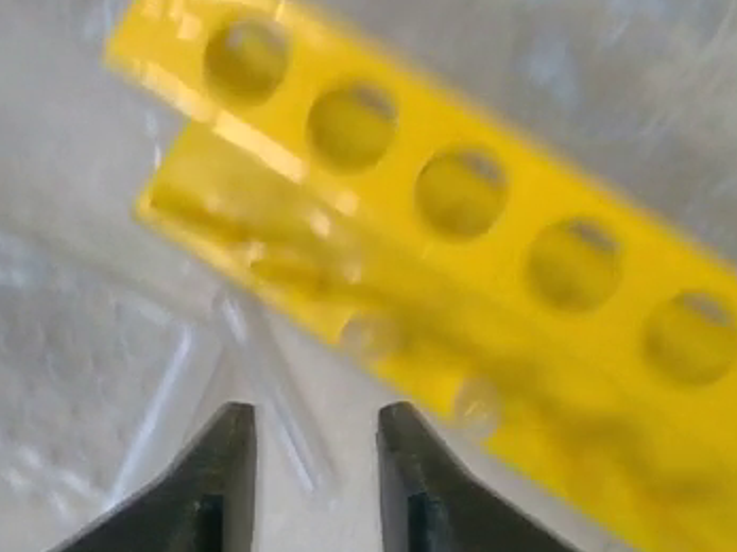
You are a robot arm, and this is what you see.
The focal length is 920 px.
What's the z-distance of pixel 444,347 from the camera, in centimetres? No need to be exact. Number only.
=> 30
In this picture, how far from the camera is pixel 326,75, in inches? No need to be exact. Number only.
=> 9
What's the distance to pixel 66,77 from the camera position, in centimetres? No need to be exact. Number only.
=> 33
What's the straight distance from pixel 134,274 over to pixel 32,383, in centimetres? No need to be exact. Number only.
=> 5
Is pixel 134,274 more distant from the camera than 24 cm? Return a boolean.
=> True
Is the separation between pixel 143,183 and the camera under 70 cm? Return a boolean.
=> True
